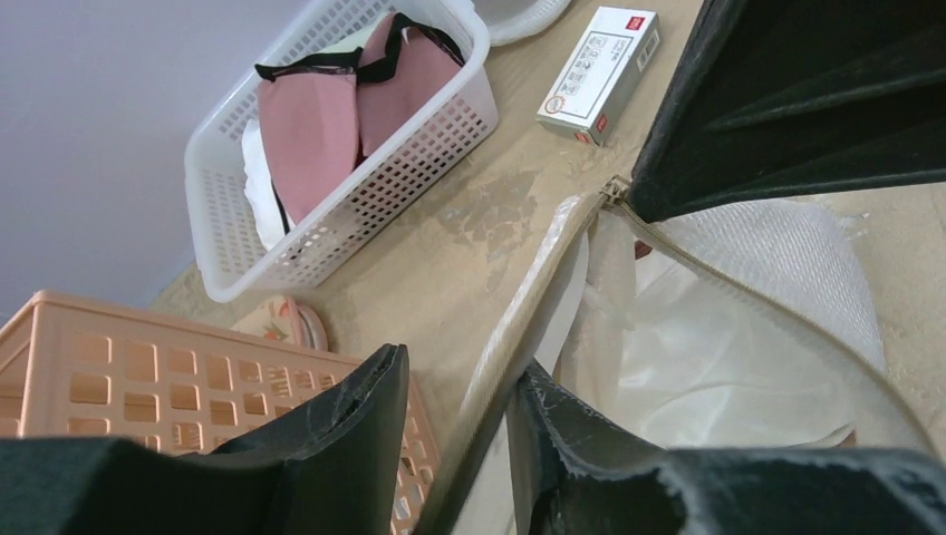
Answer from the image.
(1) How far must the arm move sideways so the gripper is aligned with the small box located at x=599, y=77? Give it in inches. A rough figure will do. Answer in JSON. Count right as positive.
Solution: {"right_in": 4}
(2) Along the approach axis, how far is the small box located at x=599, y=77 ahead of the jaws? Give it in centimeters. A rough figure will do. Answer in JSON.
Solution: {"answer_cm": 30}
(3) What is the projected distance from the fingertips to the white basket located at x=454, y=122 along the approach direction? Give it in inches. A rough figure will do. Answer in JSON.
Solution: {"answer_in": 12}
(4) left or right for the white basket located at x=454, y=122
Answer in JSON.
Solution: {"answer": "left"}
